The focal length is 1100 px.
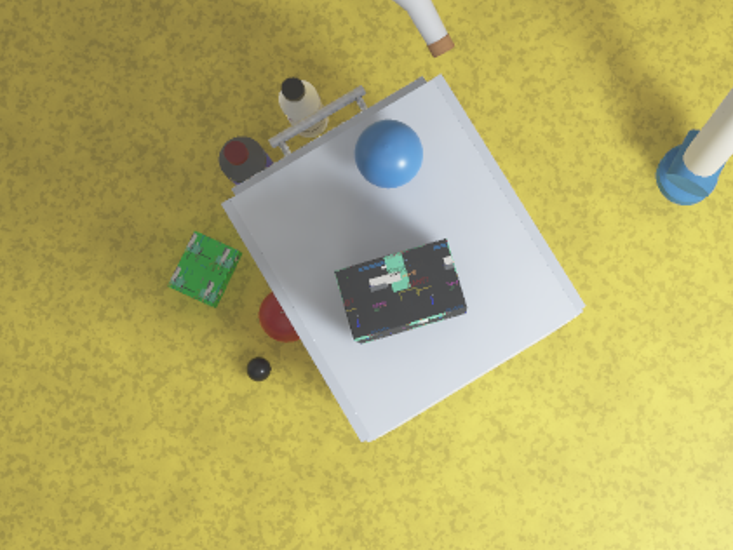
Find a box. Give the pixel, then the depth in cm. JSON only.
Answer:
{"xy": [204, 268], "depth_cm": 155.1}

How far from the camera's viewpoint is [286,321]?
4.897 feet

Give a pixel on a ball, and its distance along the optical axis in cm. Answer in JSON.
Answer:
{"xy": [389, 154], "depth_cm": 103.0}

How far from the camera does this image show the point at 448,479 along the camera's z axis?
4.985 feet

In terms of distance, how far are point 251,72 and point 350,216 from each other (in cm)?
58.5

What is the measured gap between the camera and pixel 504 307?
1.071 meters

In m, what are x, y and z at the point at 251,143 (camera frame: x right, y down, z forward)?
(-0.153, -0.176, 1.486)

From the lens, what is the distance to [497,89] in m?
1.574

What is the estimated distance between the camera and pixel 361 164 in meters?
1.047

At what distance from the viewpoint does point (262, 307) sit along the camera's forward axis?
1511mm

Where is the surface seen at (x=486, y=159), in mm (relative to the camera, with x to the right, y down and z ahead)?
(120, -115, 1088)

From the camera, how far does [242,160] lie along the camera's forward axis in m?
1.455

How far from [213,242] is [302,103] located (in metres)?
0.244

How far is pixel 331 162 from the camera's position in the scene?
110.1 centimetres
